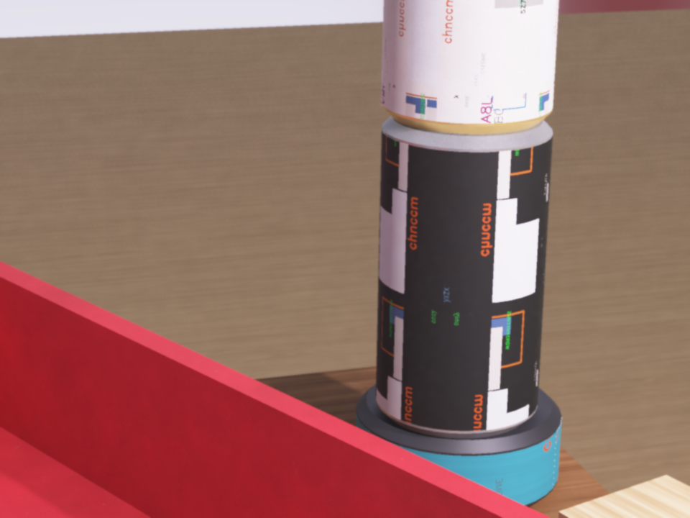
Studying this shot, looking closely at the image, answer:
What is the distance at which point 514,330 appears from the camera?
63.6 centimetres

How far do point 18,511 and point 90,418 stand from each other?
47mm

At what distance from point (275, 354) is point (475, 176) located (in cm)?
192.4

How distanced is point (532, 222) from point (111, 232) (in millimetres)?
2525

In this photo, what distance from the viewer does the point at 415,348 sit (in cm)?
63.8

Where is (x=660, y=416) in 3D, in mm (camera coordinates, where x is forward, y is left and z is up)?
(2316, -444, -222)

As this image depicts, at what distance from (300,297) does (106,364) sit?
211.6 cm

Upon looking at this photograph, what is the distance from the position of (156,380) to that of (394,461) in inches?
5.09

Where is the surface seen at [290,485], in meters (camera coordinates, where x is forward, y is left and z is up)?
(0.575, 0.019, -0.079)

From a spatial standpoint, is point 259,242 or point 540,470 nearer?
point 540,470

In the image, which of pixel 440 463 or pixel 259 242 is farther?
pixel 259 242

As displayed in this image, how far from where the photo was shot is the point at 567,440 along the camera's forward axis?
2.235 meters

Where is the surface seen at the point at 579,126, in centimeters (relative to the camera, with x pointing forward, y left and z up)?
(396.1, -56.4, 31.9)

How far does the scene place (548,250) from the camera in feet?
9.959

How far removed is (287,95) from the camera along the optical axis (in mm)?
4234

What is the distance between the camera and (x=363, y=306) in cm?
272.9

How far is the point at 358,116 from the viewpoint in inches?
158.50

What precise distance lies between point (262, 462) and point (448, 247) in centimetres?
10.8

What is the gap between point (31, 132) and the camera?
3.825 metres

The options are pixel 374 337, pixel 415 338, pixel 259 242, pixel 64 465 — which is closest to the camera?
pixel 415 338

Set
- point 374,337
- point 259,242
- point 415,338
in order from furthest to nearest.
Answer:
point 259,242 > point 374,337 > point 415,338

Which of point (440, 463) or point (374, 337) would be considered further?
point (374, 337)

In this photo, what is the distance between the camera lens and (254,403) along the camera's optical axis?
58.2 cm
